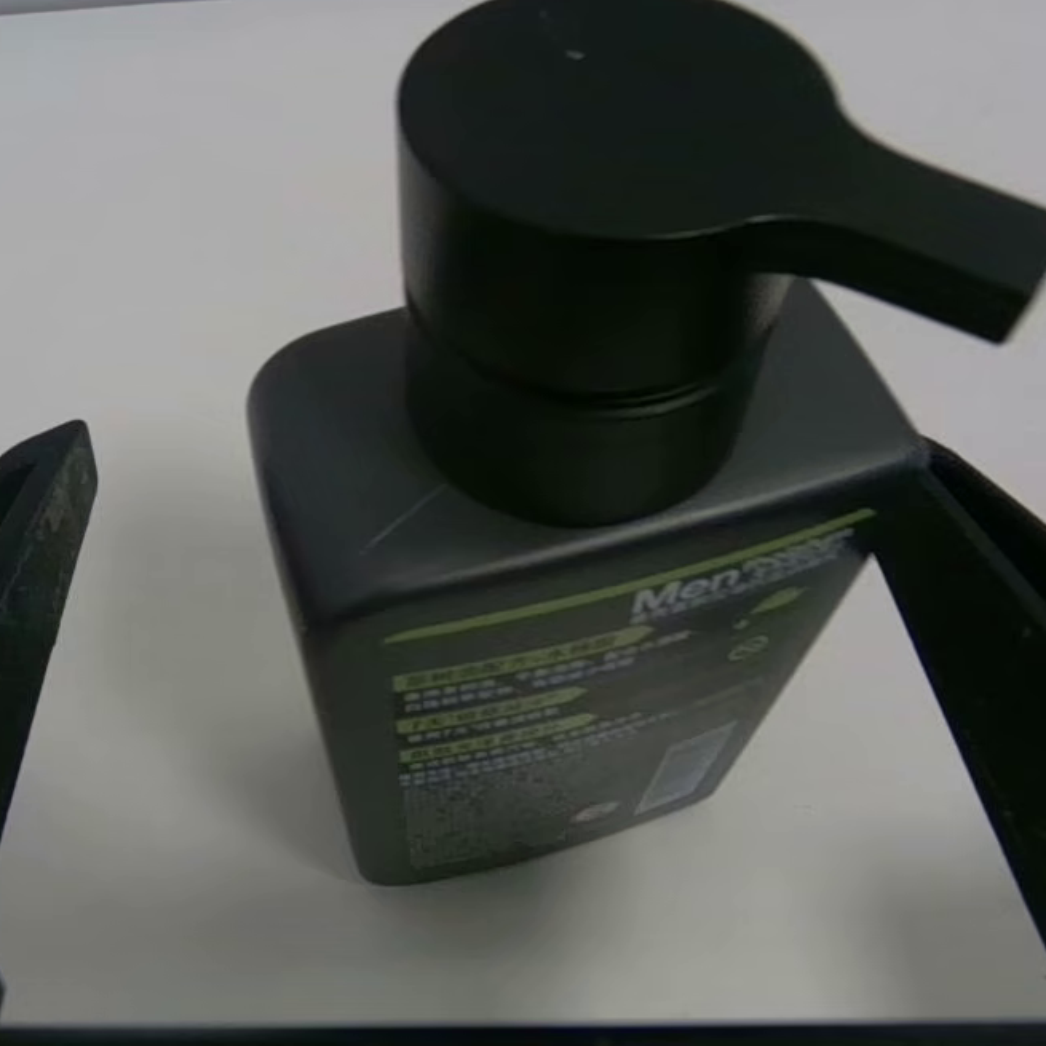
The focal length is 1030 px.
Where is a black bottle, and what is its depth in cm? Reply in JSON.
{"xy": [586, 452], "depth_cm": 8.6}
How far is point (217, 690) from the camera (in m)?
0.20
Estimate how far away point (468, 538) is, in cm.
9.5
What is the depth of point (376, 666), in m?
0.10
